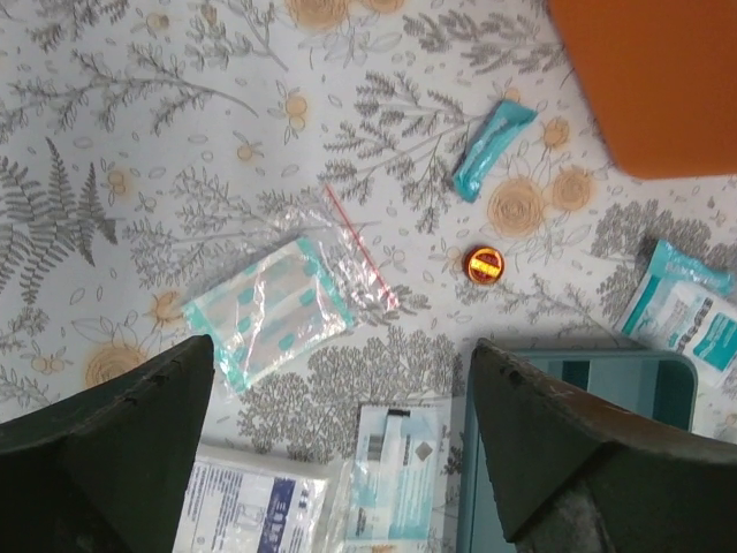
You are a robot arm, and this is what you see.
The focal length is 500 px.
Which way would a fan aimed from the teal packet at column 510, row 120 at the white packet at column 677, row 319 push the air, right or left as seen by the camera? -> right
Using column numbers that increase to the right, is the column of the white packet at column 677, row 319 the bigger number compared with the teal packet at column 510, row 120? -> yes
